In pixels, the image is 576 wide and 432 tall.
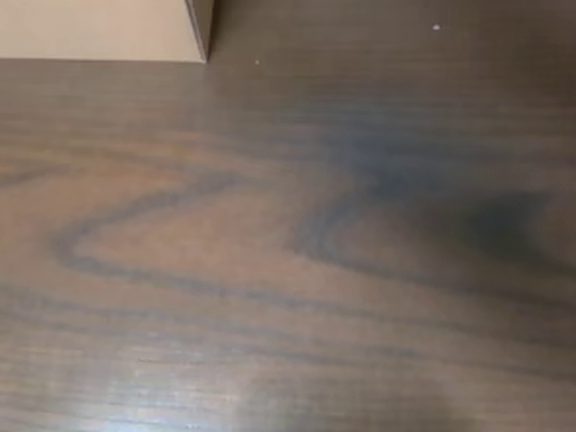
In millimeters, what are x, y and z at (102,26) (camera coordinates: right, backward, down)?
(-98, -329, -101)

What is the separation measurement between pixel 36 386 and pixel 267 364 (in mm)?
127

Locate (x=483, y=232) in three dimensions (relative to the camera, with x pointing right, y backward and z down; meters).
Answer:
(0.095, -0.341, 0.009)

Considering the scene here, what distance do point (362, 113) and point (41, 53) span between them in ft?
0.620

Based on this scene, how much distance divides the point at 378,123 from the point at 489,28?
0.253 feet

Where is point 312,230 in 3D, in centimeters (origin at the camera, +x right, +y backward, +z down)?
(1.1, -34.2, 0.8)

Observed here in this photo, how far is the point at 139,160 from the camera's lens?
0.353 m

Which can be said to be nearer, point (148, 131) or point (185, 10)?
point (185, 10)

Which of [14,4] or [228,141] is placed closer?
[14,4]

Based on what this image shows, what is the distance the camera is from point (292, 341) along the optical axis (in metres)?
0.327

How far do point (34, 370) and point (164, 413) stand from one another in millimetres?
77

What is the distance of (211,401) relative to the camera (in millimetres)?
320

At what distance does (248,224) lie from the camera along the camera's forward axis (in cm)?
34.3

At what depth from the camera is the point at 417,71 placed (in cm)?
36.3

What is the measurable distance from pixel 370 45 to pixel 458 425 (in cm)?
20.3

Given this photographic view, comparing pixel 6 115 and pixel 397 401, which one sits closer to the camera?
pixel 397 401

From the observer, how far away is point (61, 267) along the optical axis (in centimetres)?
33.8

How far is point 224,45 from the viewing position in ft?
1.212

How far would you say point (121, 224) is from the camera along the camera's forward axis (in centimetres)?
34.4

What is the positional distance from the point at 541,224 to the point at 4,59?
315mm

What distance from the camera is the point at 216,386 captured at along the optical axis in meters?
0.322
